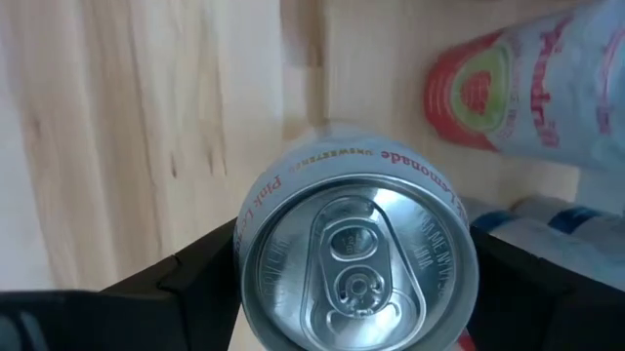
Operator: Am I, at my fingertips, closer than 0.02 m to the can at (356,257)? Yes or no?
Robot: no
